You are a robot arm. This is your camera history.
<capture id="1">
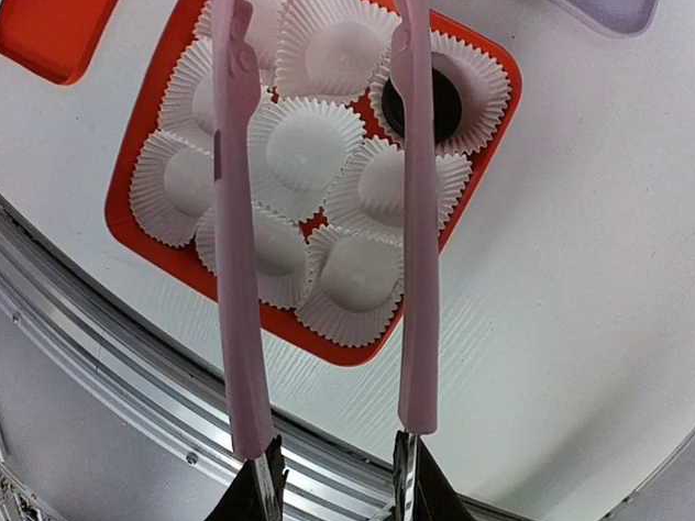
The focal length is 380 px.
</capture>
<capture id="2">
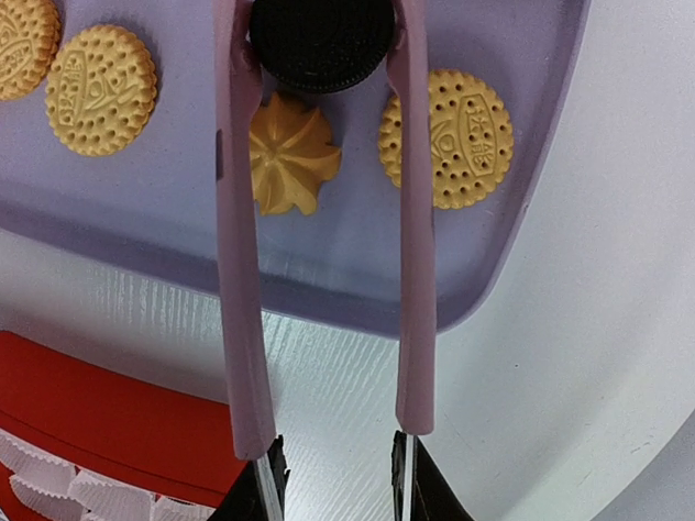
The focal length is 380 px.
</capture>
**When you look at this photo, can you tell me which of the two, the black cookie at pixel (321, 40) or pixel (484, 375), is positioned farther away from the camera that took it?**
pixel (484, 375)

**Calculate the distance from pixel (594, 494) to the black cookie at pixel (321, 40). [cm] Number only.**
39.5

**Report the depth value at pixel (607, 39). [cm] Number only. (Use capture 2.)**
11.5

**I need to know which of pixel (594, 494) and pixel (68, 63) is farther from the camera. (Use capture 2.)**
pixel (594, 494)

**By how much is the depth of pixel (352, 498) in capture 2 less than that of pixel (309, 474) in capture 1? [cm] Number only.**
7.4

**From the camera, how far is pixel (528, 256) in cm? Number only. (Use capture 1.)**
22.4

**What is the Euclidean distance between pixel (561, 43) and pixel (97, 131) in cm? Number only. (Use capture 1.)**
34.0

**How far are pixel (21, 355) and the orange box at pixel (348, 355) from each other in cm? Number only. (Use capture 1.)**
39.8

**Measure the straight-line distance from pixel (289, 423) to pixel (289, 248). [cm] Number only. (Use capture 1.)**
15.7

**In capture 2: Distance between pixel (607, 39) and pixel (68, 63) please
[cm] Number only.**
21.3

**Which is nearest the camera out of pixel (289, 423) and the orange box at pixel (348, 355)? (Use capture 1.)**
orange box at pixel (348, 355)

